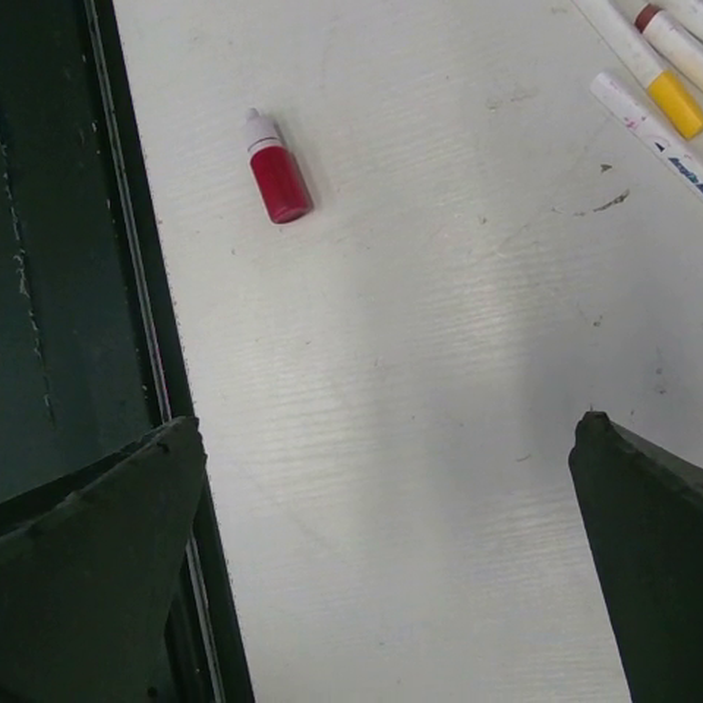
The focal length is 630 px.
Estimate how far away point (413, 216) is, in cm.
31.4
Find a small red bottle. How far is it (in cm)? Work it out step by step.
Pixel: (280, 183)
Edges: (253, 110), (293, 219)
Apparent size = sqrt((293 - 253)**2 + (219 - 110)**2) = 116 px
Actual size ~ 6.1 cm
Distance = focal length * actual size / apparent size = 630 * 6.1 / 116 = 33.1 cm
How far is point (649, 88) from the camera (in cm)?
28.2
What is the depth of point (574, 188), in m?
0.297
